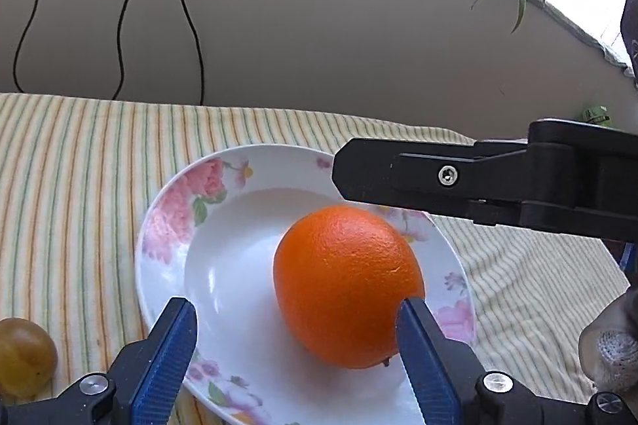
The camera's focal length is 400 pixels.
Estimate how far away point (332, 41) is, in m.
0.478
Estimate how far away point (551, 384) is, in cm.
21.8
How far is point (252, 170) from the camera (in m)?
0.235
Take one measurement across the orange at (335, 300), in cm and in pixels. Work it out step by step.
True span: about 6.6 cm
Edges: (311, 352), (377, 216)
Span in pixels = sqrt((377 - 311)^2 + (352 - 216)^2) = 151 px
